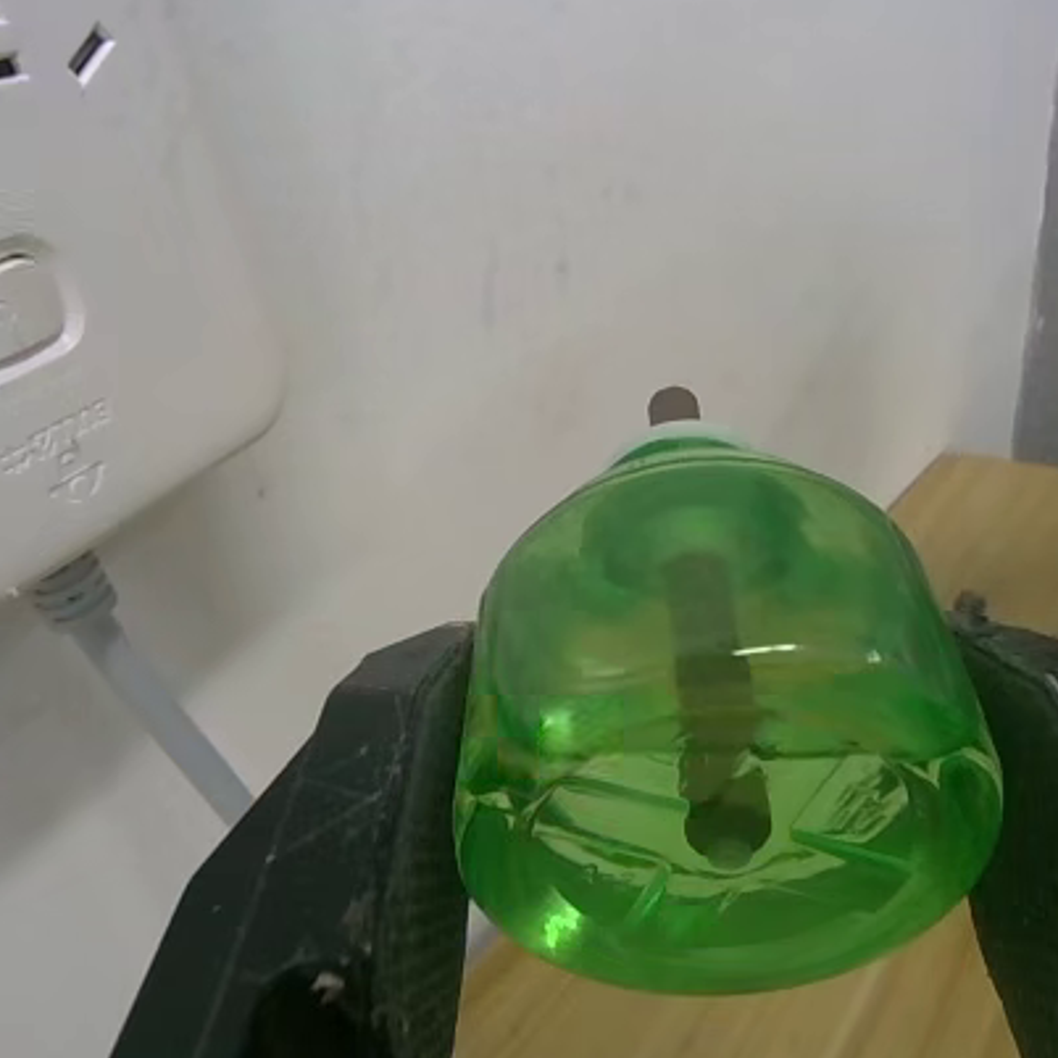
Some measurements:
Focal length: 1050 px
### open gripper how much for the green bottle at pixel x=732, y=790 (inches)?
2 inches

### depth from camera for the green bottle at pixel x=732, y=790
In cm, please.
7 centimetres

